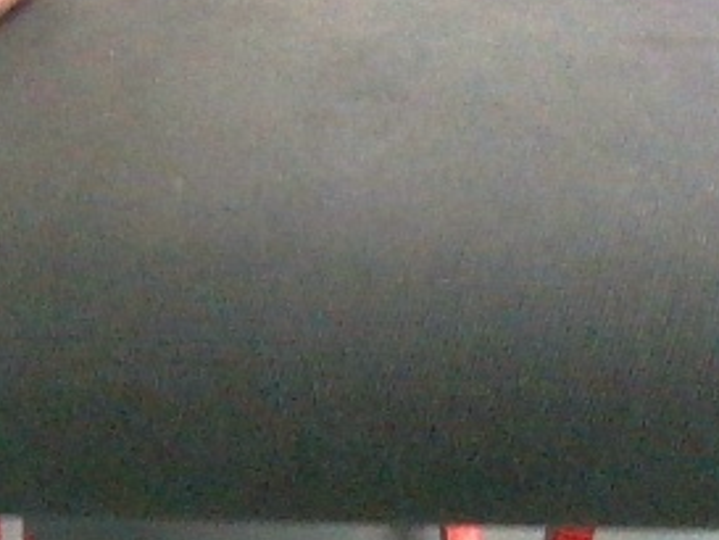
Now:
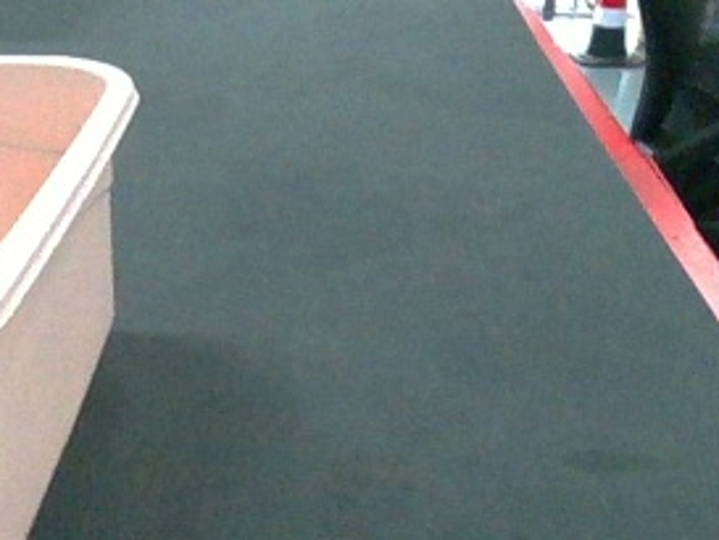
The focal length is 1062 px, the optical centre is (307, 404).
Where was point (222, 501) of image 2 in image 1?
[191, 63]
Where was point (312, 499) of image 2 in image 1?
[304, 62]
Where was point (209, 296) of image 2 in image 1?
out of view
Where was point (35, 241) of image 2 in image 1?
out of view
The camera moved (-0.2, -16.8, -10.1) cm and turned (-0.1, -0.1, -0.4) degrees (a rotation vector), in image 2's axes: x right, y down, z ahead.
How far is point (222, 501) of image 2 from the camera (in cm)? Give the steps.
In image 1: (191, 63)
Lens distortion: small
With the camera's turn undone = (191, 63) rotated by (0.1, 0.1, 0.4) degrees = (195, 60)
Parallax in y = 60 - 501 = -441 px
Pixels from centre = 60 - 404 = -344 px
Depth = (focal length × move down - pixels from centre × move ahead) / parallax = (1062 × (-16.8) - (-344) × (-10.1)) / (-441) = (-17841.6 - 3474.4) / (-441) = -21316 / (-441) = 48.3 cm
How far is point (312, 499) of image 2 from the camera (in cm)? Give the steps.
In image 1: (304, 62)
Lens distortion: small
With the camera's turn undone = (304, 62) rotated by (0.1, 0.1, 0.4) degrees = (308, 60)
Parallax in y = 60 - 499 = -439 px
Pixels from centre = 60 - 404 = -344 px
Depth = (focal length × move down - pixels from centre × move ahead) / parallax = (1062 × (-16.8) - (-344) × (-10.1)) / (-439) = (-17841.6 - 3474.4) / (-439) = -21316 / (-439) = 48.6 cm
